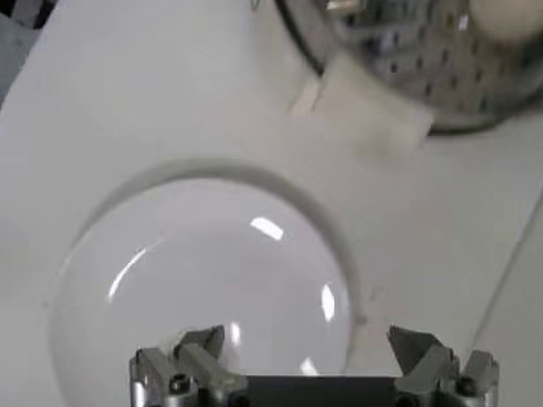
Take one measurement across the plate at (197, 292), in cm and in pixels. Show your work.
Physical size ≈ 29.8 cm
Opposite edges: (52, 343), (332, 252)
Size in the image = √((332 - 52)² + (343 - 252)²) = 294 px
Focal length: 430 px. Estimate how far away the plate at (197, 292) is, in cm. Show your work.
Distance = focal length · physical size / size in the image = 430 · 29.8 / 294 = 43.6 cm
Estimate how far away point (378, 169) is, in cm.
50.4
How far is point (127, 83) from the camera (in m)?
0.446
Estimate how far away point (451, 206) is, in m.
0.525
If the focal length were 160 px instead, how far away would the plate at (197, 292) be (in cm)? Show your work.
Distance = focal length · physical size / size in the image = 160 · 29.8 / 294 = 16.2 cm
